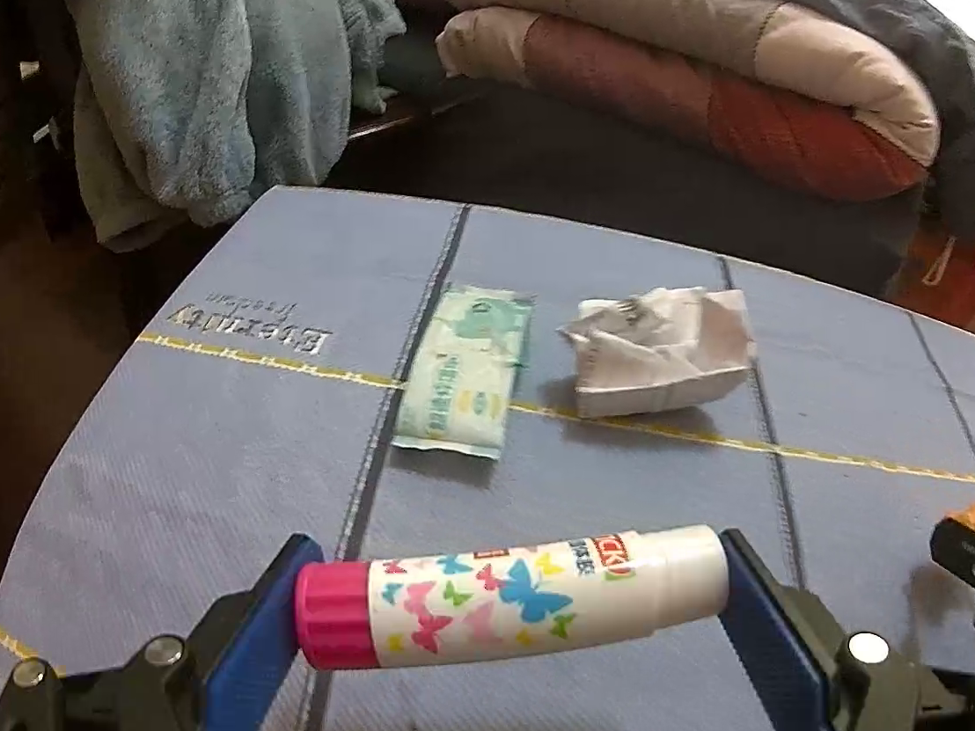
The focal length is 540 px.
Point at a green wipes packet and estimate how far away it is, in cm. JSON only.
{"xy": [455, 399], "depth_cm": 20.4}
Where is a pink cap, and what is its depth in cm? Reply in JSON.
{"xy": [333, 595], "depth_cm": 9.3}
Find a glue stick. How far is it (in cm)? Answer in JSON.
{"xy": [616, 586], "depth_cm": 9.7}
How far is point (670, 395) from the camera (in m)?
0.212
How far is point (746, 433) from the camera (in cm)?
22.9
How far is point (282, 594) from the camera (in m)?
0.092
